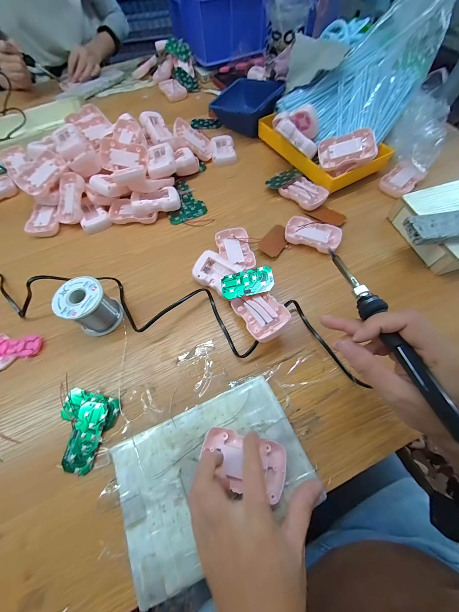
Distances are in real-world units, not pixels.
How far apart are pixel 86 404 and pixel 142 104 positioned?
0.783 m

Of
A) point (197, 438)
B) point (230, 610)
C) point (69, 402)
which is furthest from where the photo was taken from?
point (69, 402)

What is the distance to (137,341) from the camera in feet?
1.096

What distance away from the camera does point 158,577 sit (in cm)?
22.3

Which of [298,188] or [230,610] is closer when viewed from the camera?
[230,610]

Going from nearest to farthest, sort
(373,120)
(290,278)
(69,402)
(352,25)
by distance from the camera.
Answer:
(69,402)
(290,278)
(373,120)
(352,25)

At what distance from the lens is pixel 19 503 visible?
0.261 m

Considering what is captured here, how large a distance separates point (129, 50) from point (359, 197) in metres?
1.319

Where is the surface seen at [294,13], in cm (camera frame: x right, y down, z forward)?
(15.7, -70.8, 56.4)

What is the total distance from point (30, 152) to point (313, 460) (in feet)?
2.435

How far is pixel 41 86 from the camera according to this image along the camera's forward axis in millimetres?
726

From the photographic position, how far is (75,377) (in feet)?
1.033

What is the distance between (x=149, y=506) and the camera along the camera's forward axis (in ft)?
0.807

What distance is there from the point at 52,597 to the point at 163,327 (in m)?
0.285

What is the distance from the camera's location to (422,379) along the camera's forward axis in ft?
0.573

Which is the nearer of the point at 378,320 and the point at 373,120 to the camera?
the point at 378,320

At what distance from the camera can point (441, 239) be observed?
0.329 meters

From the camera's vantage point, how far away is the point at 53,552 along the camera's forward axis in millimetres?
239

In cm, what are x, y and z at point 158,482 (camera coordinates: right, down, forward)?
(-7.8, 19.3, 25.5)

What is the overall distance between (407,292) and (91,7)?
122.5 cm

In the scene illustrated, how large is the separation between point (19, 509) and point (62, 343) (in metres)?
0.194

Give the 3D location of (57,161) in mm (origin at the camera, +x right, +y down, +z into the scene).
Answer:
(-323, -273, 438)

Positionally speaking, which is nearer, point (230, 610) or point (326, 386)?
point (230, 610)
